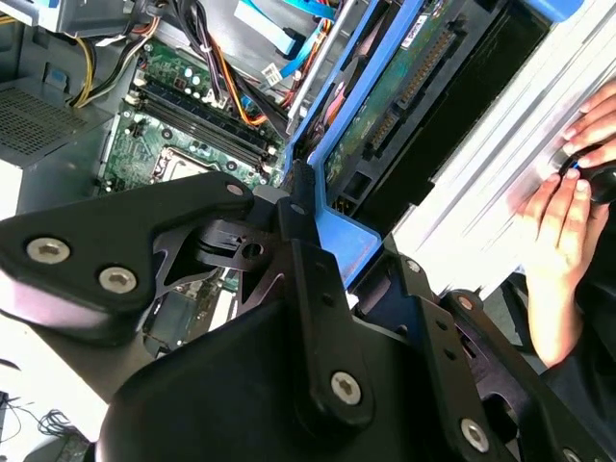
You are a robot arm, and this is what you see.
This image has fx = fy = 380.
**Note to self: check how much farther pixel (74, 56) is from the camera than pixel (47, 362). No need to be exact. Tell me briefly.**
Depth-wise, pixel (74, 56) exceeds pixel (47, 362) by 314 mm.

**is the camera less than 360 mm away from pixel (309, 75)
(Y/N)**
Y.

**Looking at this photo, is pixel (103, 246) or pixel (379, 139) farther from where the picture was taken? Use a full sentence.**
Looking at pixel (103, 246) and pixel (379, 139), the one further back is pixel (379, 139).

**Between pixel (74, 56) and pixel (474, 279), how far is it? No need to be exact. Use a full sentence.**
The segment joining pixel (474, 279) and pixel (74, 56) has a length of 543 mm.

**Tell me the distance from the viewpoint to pixel (474, 279). No need to be exact. Tell me briefly.**
Pixel (474, 279) appears at a camera distance of 522 mm.

**What's the distance from my viewpoint to pixel (348, 441)? No need to be exact. Tell me briefly.**
The depth at pixel (348, 441) is 62 mm.

